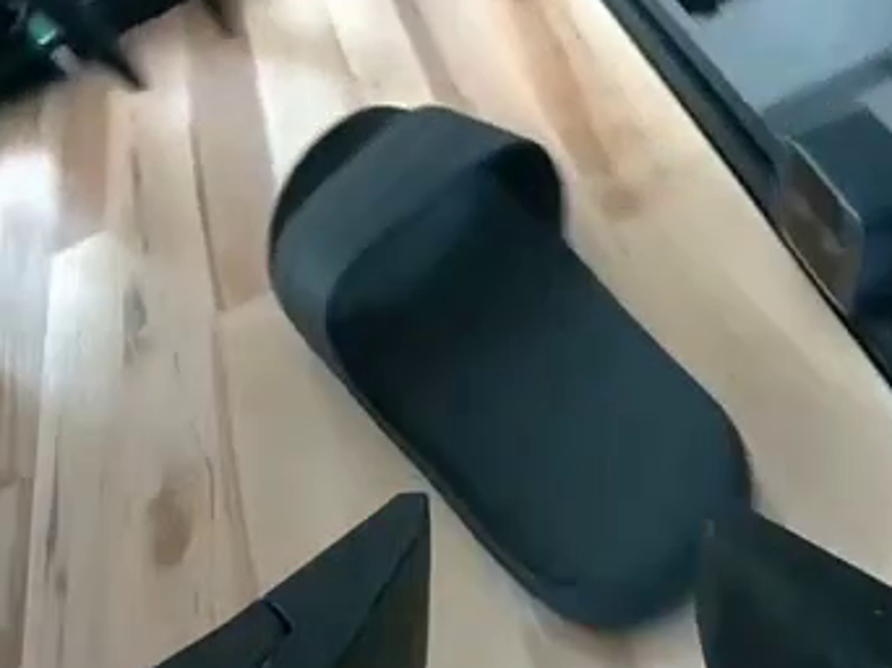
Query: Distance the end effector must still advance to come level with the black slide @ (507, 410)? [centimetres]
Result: 15.6 centimetres.
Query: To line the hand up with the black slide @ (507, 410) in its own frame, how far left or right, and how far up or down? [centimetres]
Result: 0.8 centimetres to the left, 4.3 centimetres down.
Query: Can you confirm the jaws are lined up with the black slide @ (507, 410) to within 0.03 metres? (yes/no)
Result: No.
